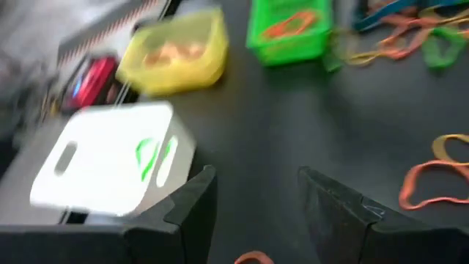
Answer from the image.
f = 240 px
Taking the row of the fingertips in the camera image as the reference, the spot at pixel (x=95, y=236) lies below it.
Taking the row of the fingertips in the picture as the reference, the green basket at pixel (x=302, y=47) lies above it.
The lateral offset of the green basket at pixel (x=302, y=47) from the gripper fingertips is 8.5 centimeters right.
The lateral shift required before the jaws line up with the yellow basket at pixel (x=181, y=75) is 10.6 centimeters left.
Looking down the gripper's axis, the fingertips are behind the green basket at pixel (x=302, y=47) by 27.4 centimeters.
